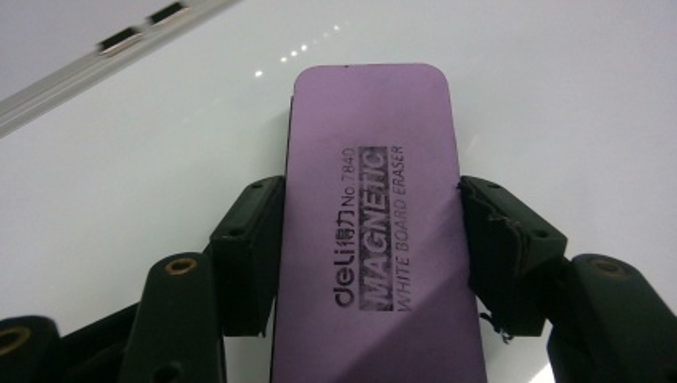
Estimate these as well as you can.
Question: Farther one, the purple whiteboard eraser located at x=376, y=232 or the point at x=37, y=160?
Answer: It's the point at x=37, y=160.

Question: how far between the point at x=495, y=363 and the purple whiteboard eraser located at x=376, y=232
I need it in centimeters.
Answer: They're about 6.2 cm apart.

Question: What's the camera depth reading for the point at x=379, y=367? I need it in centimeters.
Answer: 7.4 cm or so.

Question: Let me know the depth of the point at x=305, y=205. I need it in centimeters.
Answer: The point at x=305, y=205 sits about 8.8 cm away.

